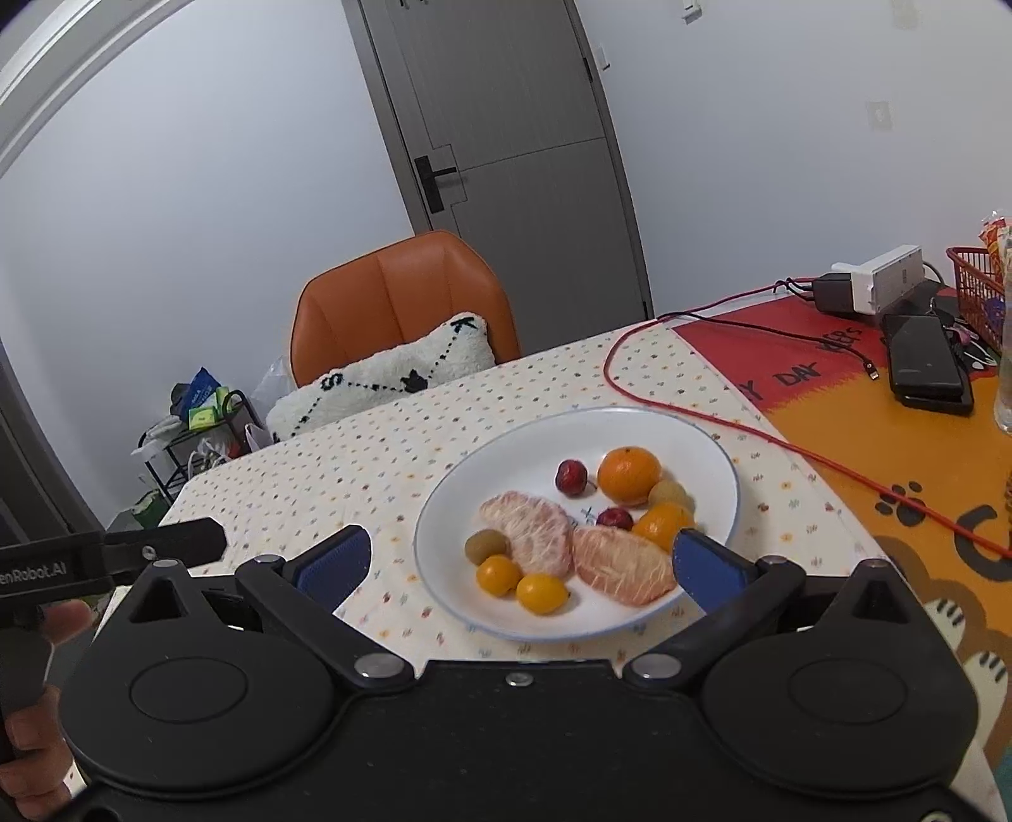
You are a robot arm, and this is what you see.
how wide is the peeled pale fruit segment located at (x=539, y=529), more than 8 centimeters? no
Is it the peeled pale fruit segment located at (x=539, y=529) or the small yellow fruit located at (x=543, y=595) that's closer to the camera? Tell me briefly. It looks like the small yellow fruit is nearer.
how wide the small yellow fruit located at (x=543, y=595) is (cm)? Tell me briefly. About 2.6 centimeters, judging by the image.
